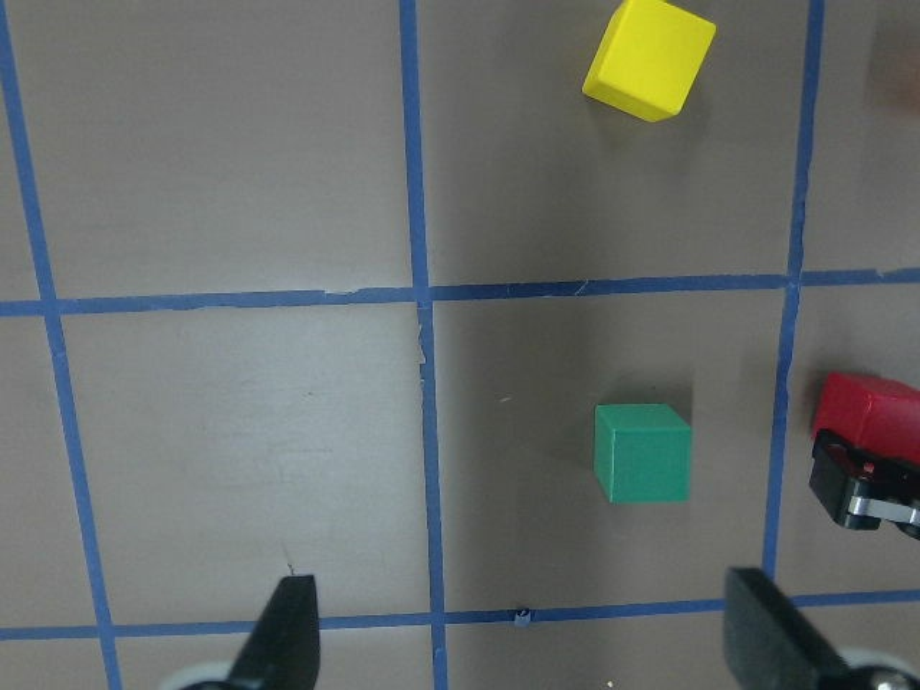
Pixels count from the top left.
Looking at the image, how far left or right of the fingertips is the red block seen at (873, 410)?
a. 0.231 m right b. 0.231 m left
a. 0.231 m right
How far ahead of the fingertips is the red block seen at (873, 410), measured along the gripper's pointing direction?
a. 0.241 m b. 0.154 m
a. 0.241 m
